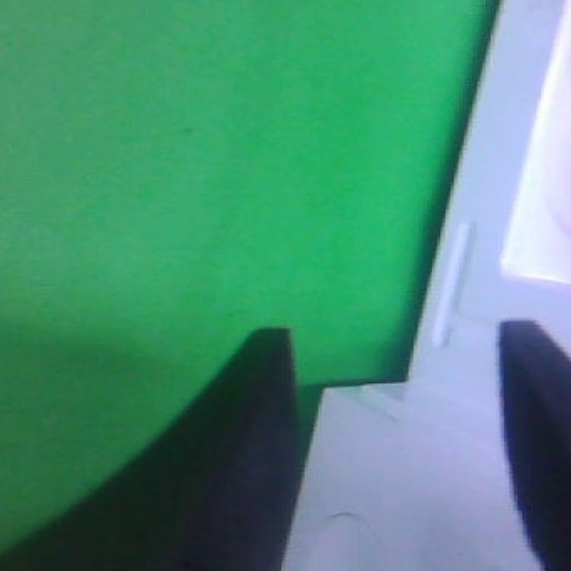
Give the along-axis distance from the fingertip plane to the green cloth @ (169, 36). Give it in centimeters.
11.3

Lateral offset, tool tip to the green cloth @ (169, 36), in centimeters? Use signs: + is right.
-5.3

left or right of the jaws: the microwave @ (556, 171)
right

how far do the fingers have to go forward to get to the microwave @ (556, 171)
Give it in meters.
0.149

